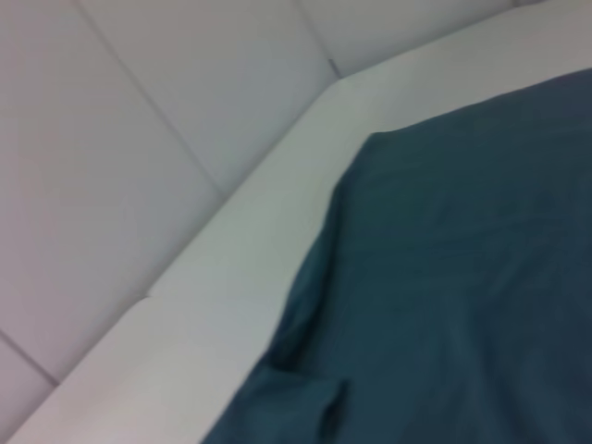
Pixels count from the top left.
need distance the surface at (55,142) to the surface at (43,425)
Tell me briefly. Approximately 14.4 inches.
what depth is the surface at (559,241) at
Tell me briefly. Around 16.2 inches.
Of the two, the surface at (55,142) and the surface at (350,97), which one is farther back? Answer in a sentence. The surface at (350,97) is deeper.
